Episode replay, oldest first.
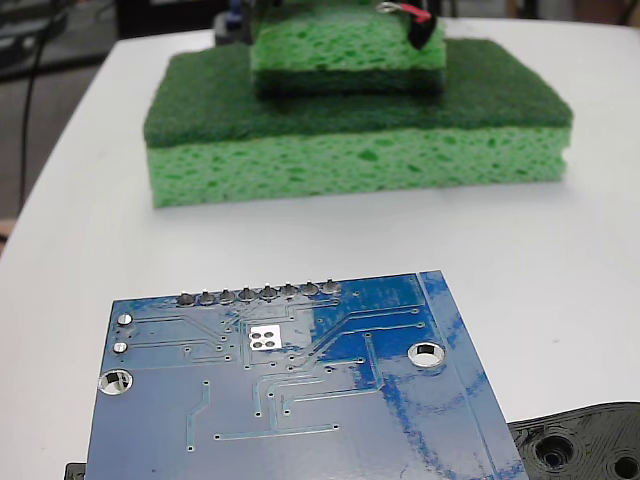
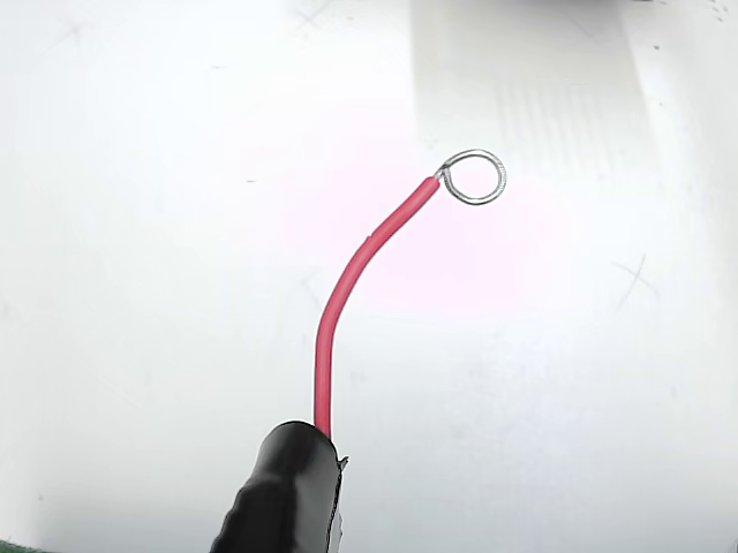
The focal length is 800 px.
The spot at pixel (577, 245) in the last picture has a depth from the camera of 26.0 cm.
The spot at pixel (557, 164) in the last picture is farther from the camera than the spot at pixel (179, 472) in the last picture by 4.9 cm.
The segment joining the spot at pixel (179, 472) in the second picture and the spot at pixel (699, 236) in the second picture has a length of 19.1 cm.
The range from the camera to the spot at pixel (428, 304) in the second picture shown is 25.0 cm.
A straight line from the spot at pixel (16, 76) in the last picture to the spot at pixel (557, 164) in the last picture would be 22.4 cm long.
